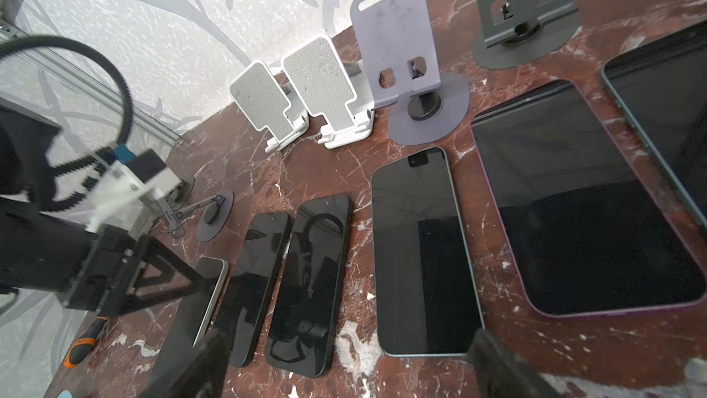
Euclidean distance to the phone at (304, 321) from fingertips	153 millimeters
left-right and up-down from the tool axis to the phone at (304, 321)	34 millimeters to the left, then 113 millimeters down
